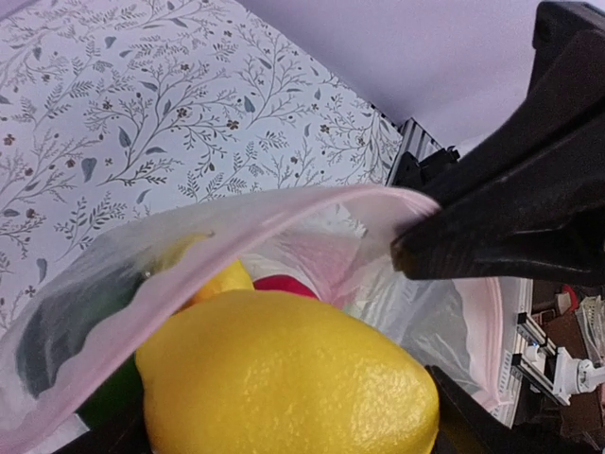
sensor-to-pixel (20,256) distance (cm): 25.8
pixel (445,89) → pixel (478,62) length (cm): 9.4
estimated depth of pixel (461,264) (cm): 6.4
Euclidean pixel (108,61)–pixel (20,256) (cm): 29.8
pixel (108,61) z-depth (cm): 37.6
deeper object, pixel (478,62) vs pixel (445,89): pixel (445,89)
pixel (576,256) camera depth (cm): 6.9
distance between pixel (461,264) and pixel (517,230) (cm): 1.5
